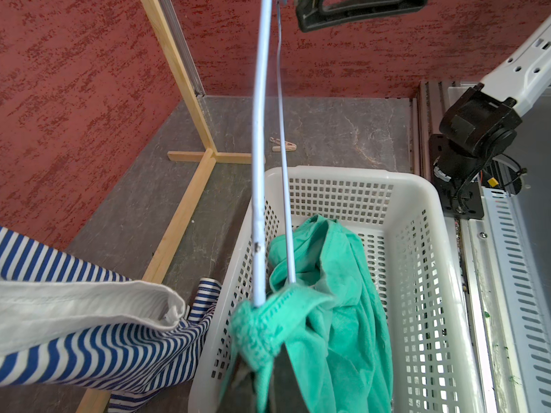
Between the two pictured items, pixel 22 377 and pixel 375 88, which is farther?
pixel 375 88

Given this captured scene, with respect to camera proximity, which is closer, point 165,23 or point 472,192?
point 165,23

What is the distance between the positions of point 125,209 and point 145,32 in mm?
474

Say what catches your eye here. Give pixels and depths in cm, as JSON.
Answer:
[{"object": "floor", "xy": [339, 134], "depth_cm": 58.8}]

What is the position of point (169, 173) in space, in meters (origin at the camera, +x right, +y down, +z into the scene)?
(-0.280, -0.081, 0.595)

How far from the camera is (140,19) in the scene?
610mm

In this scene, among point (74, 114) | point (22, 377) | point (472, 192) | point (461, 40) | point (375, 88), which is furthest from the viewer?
point (375, 88)

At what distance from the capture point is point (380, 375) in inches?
10.96

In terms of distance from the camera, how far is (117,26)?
0.553 metres

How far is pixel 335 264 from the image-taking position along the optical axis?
0.331m

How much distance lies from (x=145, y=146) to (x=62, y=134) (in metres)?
0.221

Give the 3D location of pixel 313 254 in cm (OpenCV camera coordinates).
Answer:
(5.8, 6.9, 36.1)

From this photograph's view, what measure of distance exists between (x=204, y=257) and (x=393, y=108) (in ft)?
1.892

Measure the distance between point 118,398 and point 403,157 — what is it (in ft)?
2.121

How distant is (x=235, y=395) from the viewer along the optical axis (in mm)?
62

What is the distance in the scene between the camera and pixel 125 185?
593mm

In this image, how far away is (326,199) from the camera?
16.34 inches

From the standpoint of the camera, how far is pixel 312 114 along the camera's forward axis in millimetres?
651
